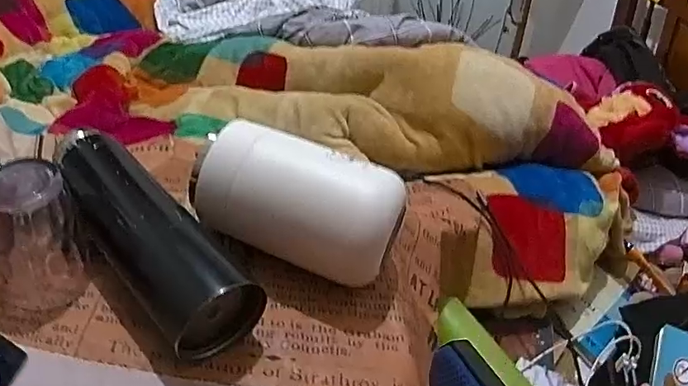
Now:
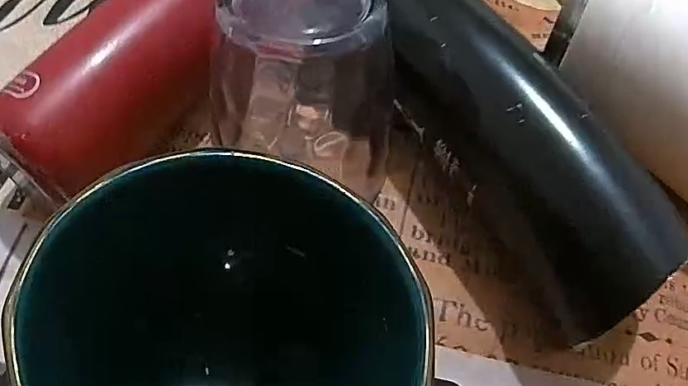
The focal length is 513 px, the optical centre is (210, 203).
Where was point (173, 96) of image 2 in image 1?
out of view
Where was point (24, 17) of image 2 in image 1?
out of view
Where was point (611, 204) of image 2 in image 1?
[178, 267]
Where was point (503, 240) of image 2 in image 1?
[140, 302]
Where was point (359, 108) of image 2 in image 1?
[49, 236]
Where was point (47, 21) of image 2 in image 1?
out of view
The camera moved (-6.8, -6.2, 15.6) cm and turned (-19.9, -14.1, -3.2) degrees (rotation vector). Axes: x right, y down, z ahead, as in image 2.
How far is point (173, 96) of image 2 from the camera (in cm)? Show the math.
Same point in image 1: out of view, so can't triangulate
Depth by eye ≈ 19.9 cm
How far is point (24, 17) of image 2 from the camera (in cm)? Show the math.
Same point in image 1: out of view, so can't triangulate
Depth by eye ≈ 31.2 cm
